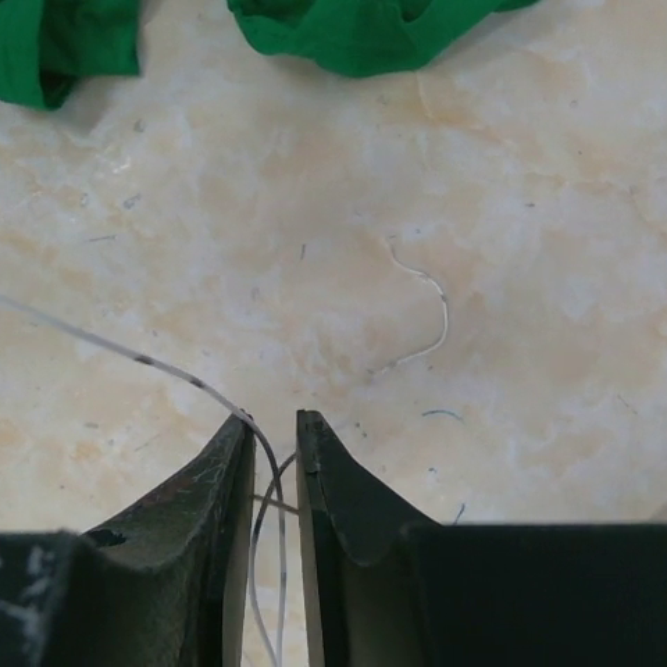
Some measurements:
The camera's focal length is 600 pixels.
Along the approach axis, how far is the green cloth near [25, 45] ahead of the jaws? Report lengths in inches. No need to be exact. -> 8 in
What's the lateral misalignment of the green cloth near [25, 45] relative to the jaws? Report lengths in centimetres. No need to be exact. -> left by 12 cm
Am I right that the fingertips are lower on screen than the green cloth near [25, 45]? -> yes
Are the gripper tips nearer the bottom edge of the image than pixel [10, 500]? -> no
